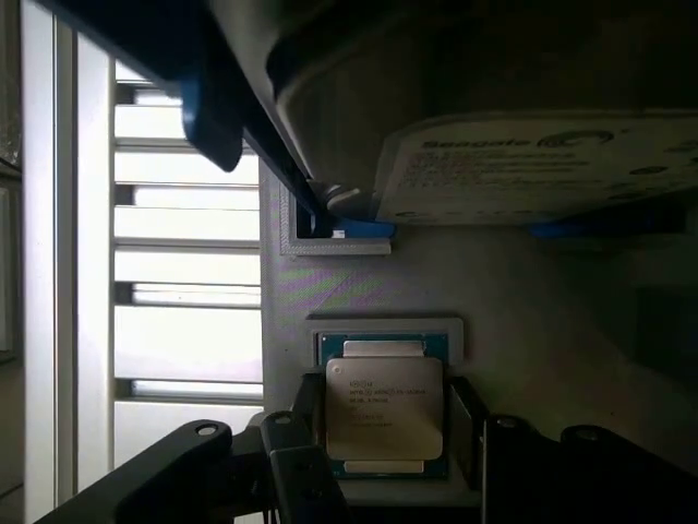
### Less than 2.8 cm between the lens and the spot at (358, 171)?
no

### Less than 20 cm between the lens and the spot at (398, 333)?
yes

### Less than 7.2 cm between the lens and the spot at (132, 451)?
no

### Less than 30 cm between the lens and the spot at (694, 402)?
yes

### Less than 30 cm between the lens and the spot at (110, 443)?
yes

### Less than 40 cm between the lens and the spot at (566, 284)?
yes

